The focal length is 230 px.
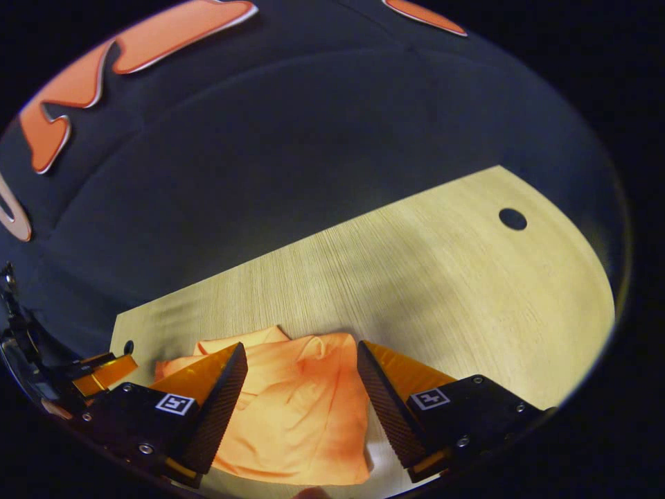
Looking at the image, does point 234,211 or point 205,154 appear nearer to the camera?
point 205,154

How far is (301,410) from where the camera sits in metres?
0.175

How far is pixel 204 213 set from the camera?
270 mm

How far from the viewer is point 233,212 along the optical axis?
0.286m

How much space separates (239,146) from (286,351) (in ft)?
0.913

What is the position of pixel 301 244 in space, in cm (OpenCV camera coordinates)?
(-5.0, -0.8, 36.4)

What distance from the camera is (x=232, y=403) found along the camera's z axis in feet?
0.276

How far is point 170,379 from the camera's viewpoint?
2.81 inches

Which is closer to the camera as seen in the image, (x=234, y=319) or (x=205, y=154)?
(x=205, y=154)

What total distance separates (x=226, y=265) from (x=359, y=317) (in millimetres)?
258

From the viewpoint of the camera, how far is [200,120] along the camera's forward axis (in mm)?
170

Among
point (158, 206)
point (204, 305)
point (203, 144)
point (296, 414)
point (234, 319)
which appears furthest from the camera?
point (204, 305)

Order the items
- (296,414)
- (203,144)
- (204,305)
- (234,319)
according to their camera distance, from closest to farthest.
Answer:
(296,414)
(203,144)
(234,319)
(204,305)

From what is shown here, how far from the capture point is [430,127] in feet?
0.838

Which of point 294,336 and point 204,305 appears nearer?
point 294,336

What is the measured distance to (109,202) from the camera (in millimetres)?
185

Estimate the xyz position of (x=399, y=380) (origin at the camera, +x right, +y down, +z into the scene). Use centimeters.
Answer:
(3.6, 7.2, 8.9)

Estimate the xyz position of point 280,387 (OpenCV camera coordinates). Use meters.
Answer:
(-0.051, 0.177, 0.201)

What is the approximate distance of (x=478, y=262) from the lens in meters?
0.247

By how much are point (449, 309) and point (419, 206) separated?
7.88 inches

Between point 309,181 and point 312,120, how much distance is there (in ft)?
0.317

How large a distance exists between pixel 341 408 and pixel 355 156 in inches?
13.15

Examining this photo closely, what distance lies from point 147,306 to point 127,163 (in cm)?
39.4
